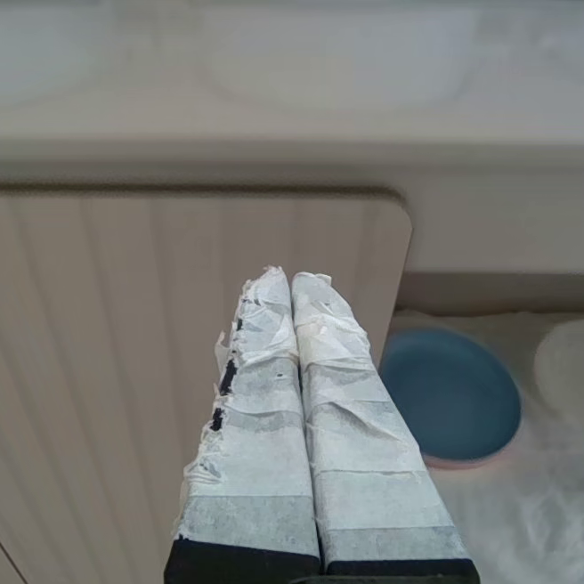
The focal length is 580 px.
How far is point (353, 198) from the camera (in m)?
0.345
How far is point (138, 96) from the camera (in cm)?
36.4
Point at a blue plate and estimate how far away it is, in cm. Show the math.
Location: (448, 381)
Endpoints: (419, 330), (490, 456)
Size in pixels = √((490 − 419)² + (456 − 330)²) = 145 px
Physical size ≈ 18.8 cm
Depth = focal length × physical size / size in pixels = 580 × 18.8 / 145 = 75.2 cm
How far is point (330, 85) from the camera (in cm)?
37.9
